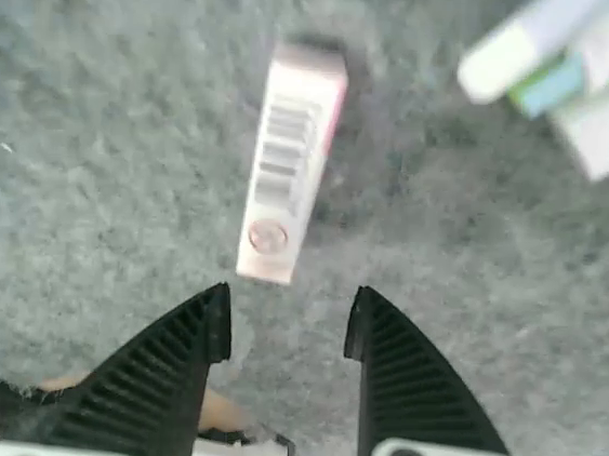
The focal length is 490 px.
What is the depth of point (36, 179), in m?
0.139
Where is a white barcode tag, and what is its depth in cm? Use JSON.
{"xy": [307, 78], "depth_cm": 10.2}
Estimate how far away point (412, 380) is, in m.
0.095
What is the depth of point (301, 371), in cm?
18.3
